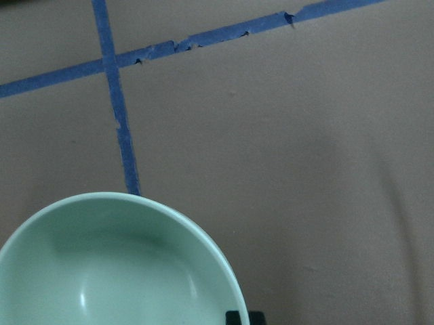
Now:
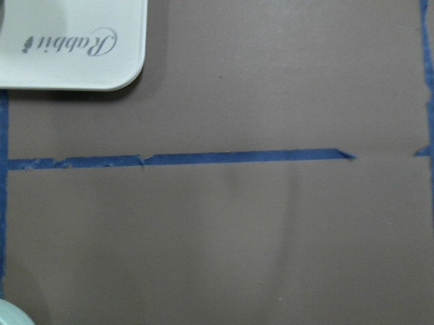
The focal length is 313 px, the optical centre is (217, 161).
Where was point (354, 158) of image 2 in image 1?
out of view
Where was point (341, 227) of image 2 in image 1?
out of view
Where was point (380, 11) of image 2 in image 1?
out of view
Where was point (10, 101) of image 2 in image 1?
out of view
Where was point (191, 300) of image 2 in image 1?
out of view
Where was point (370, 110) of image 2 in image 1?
out of view
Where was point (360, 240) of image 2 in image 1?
out of view
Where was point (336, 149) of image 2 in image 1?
out of view
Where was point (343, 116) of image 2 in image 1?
out of view
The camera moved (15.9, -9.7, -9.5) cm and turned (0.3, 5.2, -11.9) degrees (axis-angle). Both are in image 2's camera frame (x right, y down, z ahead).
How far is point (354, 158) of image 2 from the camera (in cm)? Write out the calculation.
Match in image 1: out of view, so can't triangulate
Estimated depth: about 30.6 cm
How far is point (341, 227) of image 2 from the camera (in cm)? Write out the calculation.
Match in image 1: out of view, so can't triangulate
Estimated depth: about 30.2 cm
